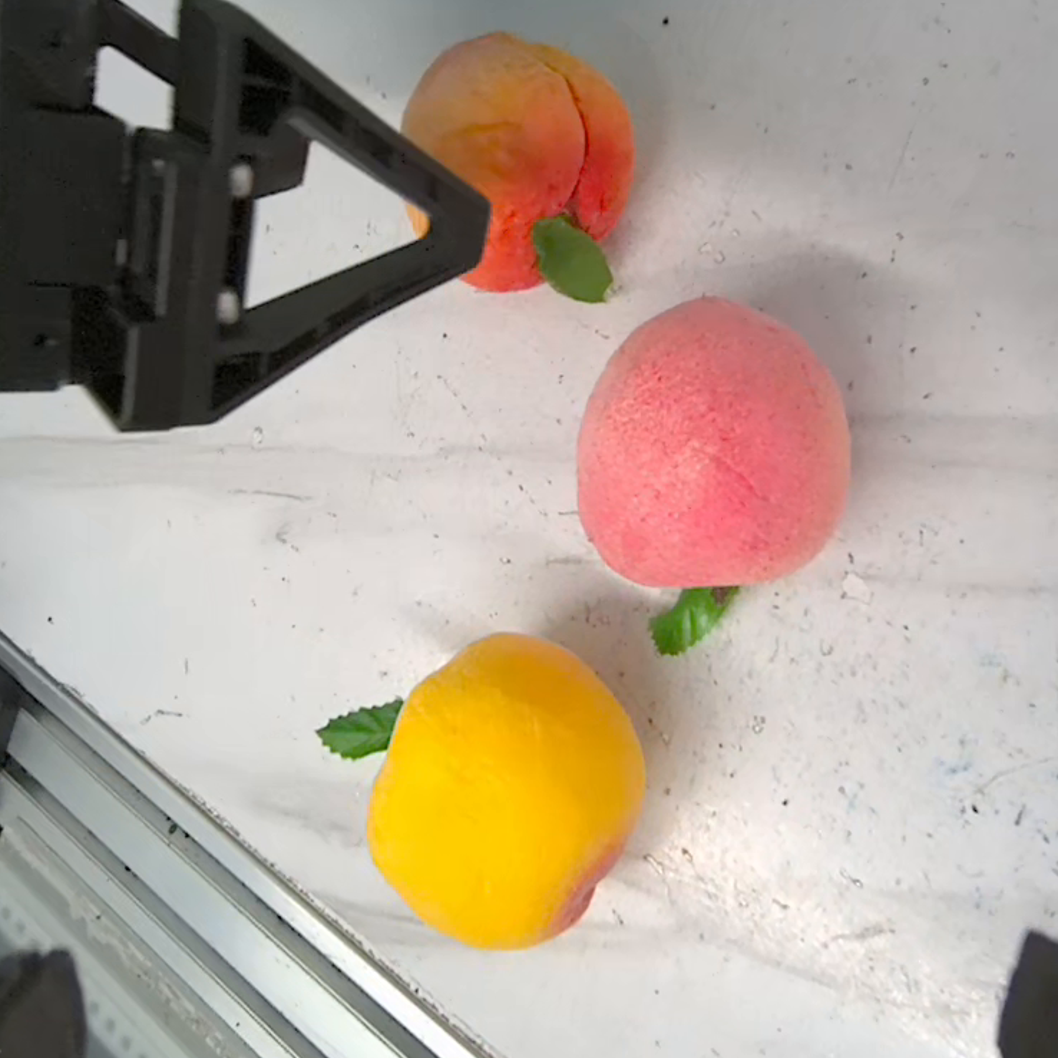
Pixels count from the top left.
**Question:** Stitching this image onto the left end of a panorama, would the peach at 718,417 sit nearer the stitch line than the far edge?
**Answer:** yes

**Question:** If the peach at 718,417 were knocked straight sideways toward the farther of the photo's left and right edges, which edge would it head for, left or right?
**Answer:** left

